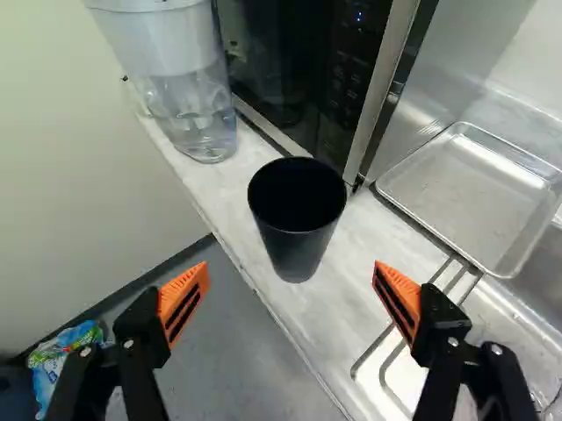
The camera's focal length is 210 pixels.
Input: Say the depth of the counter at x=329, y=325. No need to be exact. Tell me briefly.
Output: Roughly 281 mm.
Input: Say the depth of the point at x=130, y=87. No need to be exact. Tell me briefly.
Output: Depth: 550 mm.
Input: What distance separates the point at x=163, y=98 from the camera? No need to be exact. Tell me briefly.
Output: Close to 331 mm.
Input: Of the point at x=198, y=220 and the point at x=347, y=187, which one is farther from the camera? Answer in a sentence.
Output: The point at x=198, y=220 is the more distant one.
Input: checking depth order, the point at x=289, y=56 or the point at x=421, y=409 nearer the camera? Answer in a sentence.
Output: The point at x=421, y=409 is nearer.
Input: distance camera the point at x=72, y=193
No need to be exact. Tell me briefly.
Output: Roughly 651 mm.
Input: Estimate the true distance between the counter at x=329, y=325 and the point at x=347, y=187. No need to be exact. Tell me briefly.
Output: Estimated: 201 mm.
